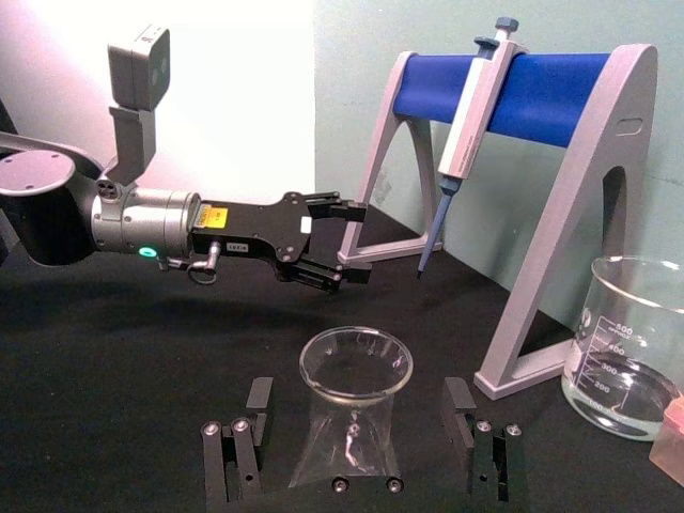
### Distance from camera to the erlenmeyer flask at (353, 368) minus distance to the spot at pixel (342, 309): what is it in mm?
-282mm

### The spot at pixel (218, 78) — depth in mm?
926mm

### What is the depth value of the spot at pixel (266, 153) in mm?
1028mm

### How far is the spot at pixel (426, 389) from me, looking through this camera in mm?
359mm

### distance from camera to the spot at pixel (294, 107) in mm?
1002mm

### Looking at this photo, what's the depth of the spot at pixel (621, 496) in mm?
272mm

